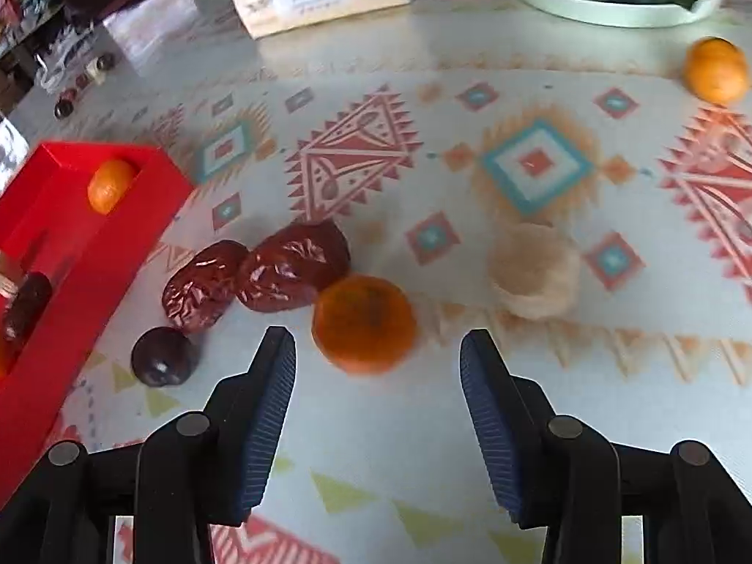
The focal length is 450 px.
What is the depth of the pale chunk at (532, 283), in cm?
14.8
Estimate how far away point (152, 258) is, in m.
0.228
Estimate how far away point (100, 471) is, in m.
0.062
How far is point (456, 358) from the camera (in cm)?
14.5
